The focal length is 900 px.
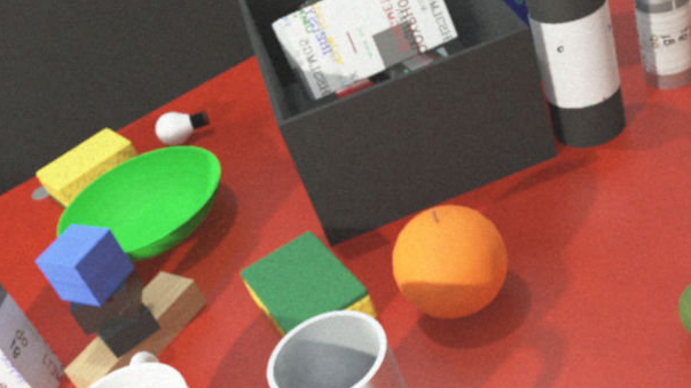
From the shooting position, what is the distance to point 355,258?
712mm

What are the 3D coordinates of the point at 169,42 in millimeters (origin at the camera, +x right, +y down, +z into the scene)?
(-244, -209, 1276)

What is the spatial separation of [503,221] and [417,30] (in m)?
0.194

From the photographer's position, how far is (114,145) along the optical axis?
0.928m

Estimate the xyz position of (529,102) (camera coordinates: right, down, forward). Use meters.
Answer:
(0.144, -0.072, 0.700)

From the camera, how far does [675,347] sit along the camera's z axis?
543 millimetres

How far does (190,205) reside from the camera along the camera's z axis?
844 mm

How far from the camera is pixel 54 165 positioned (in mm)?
935

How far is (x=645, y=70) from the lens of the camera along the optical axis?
76.4cm

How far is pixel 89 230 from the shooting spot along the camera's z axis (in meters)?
0.654

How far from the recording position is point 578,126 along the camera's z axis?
0.719 metres

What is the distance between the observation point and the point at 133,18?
1.240 metres

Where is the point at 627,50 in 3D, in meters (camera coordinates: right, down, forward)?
(0.260, -0.133, 0.826)

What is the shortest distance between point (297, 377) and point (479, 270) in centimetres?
13.6
